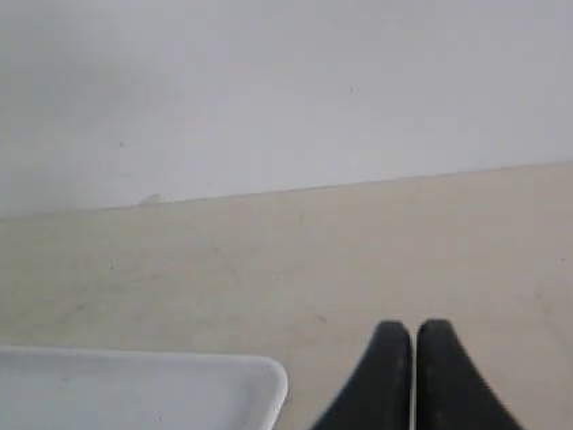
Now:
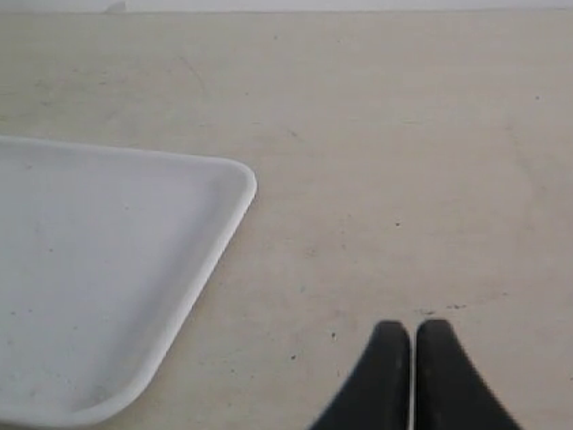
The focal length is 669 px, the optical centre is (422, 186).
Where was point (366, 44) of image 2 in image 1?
[389, 214]
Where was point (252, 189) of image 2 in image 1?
[284, 388]
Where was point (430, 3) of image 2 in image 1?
[448, 167]
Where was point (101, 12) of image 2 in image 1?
[136, 205]
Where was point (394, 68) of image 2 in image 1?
[418, 238]
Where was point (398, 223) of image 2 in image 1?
hidden
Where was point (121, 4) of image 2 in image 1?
[155, 196]
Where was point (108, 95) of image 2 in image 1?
[142, 293]
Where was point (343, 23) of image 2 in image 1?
[366, 195]
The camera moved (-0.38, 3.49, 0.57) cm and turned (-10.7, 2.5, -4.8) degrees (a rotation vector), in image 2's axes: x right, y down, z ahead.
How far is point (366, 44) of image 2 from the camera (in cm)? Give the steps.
Same point in image 1: (389, 214)
Lens distortion: small
With the camera's turn undone = (389, 214) rotated by (10.7, -2.5, 4.8) degrees = (362, 84)
Disparity in y = 84 - 44 = 40 px
Pixels from centre = 84 - 186 = -102 px
Depth = (focal length · move down - pixels from centre · move ahead) / disparity = (669 · 3.49 - (-102) · 0.57) / 40 = (2334.81 - (-58.14)) / 40 = 2392.95 / 40 = 59.8 cm
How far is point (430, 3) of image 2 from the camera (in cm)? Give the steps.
Same point in image 1: (448, 167)
Lens distortion: small
With the camera's turn undone = (448, 167) rotated by (10.7, -2.5, 4.8) degrees = (426, 41)
Disparity in y = 41 - 3 = 38 px
Pixels from centre = 41 - 186 = -145 px
Depth = (focal length · move down - pixels from centre · move ahead) / disparity = (669 · 3.49 - (-145) · 0.57) / 38 = (2334.81 - (-82.65)) / 38 = 2417.46 / 38 = 63.6 cm
